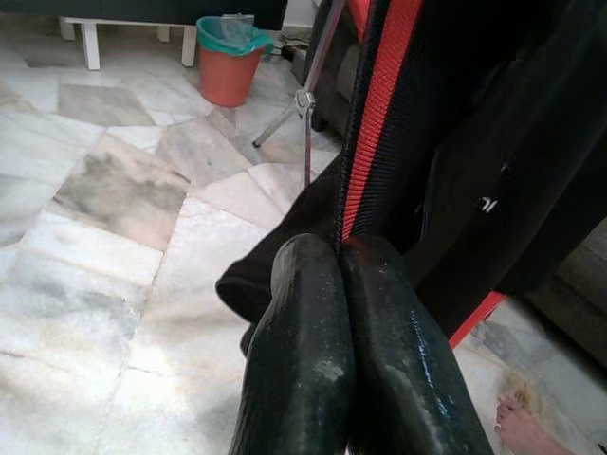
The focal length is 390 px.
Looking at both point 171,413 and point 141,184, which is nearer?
point 171,413

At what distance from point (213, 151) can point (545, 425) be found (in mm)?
1245

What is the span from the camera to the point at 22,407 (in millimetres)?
636

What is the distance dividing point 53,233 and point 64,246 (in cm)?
4.8

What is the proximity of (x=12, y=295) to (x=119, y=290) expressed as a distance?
0.635 ft

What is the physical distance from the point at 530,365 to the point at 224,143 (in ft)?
3.92

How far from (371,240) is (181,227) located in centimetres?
98.1

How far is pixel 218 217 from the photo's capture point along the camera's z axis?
1067 mm

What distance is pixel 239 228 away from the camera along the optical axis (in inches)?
41.76

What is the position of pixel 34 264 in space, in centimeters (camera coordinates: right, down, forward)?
(-59.1, 8.3, 80.8)

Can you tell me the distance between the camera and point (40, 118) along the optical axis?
1.13m

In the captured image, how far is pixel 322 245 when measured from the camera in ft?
0.27

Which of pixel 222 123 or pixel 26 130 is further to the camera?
pixel 222 123

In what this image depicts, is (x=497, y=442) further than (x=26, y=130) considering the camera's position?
No

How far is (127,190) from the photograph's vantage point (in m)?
1.03

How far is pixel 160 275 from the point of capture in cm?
88.3

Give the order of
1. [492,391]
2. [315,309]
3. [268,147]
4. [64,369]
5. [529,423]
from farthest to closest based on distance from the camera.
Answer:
[268,147]
[492,391]
[529,423]
[64,369]
[315,309]

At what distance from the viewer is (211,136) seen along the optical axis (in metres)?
1.32

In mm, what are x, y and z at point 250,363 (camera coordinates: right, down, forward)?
(-9, 22, 61)

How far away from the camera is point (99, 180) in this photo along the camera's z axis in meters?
1.02

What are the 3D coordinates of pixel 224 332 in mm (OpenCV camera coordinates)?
(-188, 235, 839)

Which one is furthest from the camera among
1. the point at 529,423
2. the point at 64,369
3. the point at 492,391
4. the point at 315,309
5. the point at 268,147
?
the point at 268,147

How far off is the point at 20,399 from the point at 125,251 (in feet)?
1.15
